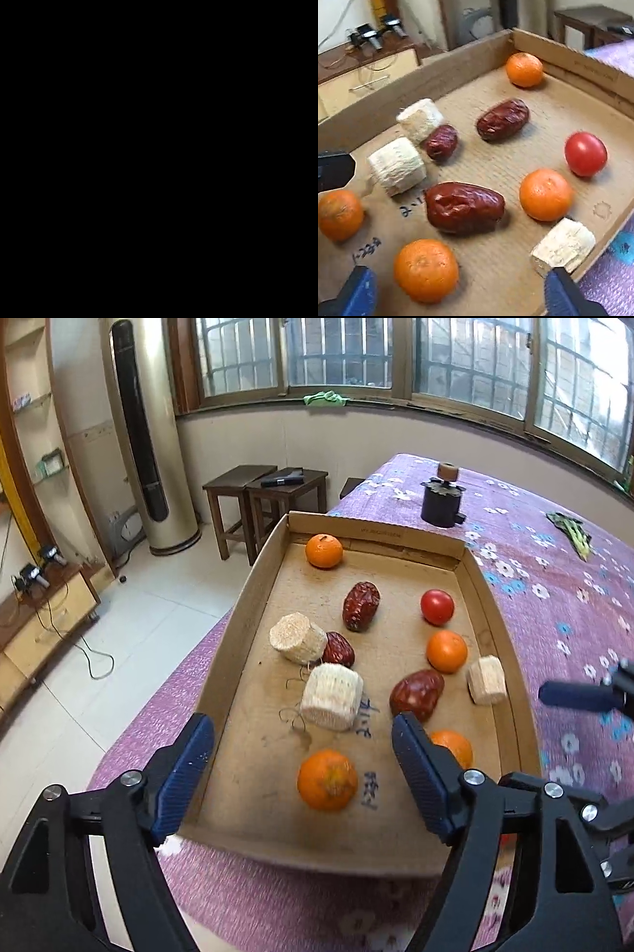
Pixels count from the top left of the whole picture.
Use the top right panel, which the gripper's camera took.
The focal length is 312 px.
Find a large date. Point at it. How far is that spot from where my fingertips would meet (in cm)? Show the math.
Where the fingertips would meet: at (461, 276), depth ≈ 12.9 cm
Large date: at (464, 207), depth ≈ 17.5 cm
Forward = object depth − fingertip depth = 17.5 − 12.9 = 4.6 cm
Right of the fingertips ≈ 0.2 cm
Down from the fingertips ≈ -2.7 cm
Total distance = √(forward² + right² + down²) = √(4.6² + 0.2² + (-2.7)²) = 5.3 cm
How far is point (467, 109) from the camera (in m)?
0.274
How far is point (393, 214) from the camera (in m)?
0.207
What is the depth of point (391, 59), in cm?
154.9
